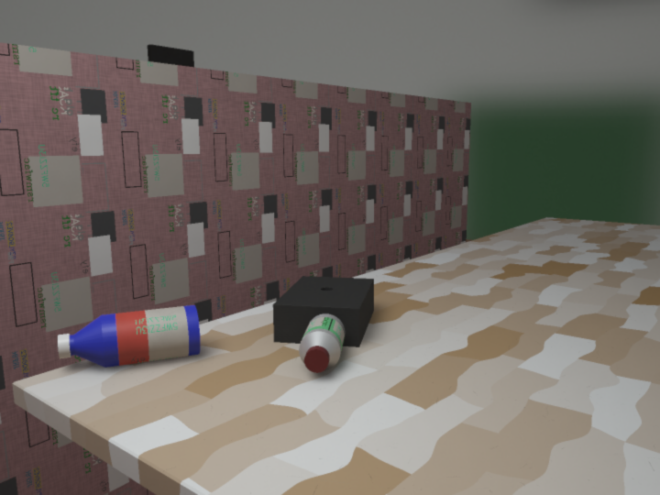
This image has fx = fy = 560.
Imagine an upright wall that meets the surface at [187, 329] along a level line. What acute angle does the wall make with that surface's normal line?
69 deg.
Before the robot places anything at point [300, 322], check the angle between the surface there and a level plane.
90 deg.
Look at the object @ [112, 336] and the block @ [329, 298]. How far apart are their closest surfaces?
110 millimetres.
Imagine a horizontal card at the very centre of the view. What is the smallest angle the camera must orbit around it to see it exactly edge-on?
10 deg.
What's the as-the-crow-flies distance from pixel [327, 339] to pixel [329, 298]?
147 millimetres.
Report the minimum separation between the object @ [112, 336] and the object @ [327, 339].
135 millimetres.
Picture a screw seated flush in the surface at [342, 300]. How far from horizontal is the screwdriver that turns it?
90 deg.
